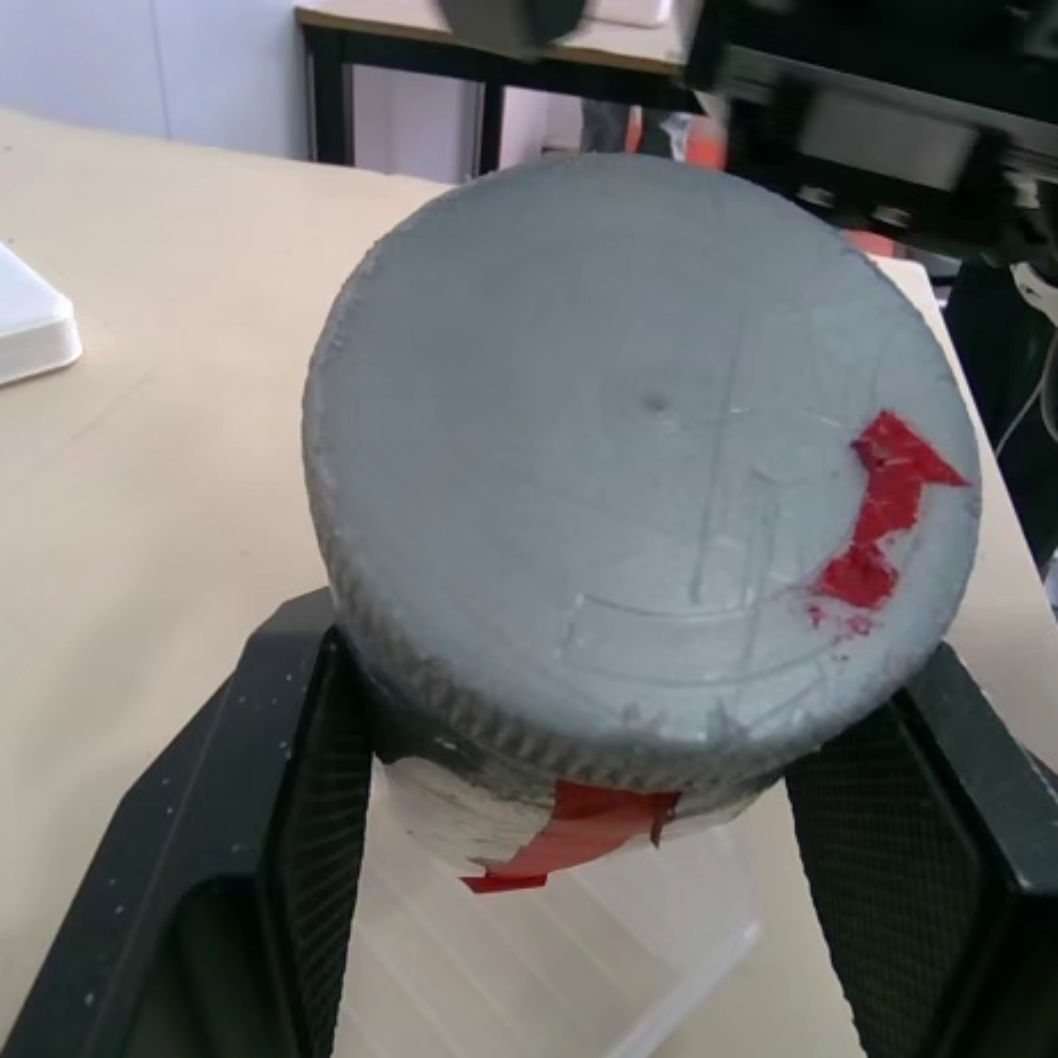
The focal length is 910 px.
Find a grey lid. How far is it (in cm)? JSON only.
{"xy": [594, 388], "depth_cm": 6.5}
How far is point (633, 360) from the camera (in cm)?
6.6
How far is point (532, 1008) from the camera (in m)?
0.191
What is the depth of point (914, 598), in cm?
6.1
